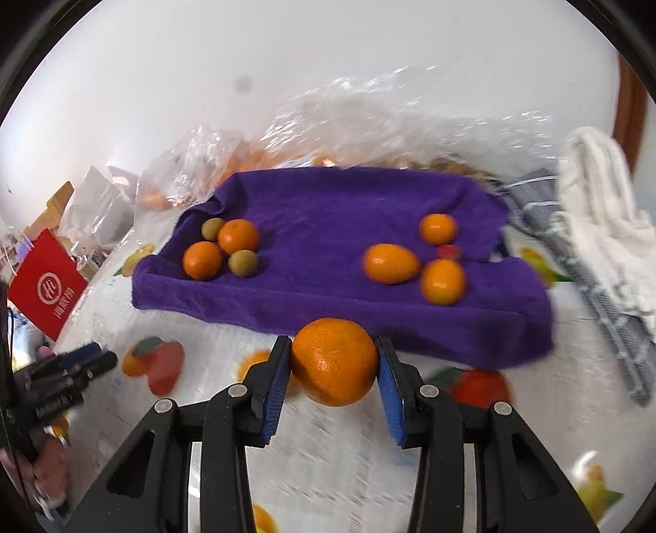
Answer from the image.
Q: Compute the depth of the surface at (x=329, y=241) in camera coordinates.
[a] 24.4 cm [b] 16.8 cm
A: a
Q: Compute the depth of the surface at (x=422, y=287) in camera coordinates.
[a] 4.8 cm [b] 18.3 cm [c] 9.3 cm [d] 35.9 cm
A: b
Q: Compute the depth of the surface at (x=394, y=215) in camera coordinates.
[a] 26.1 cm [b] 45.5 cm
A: a
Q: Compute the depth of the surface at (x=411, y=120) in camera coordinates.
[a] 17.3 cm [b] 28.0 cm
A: b
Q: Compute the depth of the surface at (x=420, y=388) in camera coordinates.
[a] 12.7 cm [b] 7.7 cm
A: b
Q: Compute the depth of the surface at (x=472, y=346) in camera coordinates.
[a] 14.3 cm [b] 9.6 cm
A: a
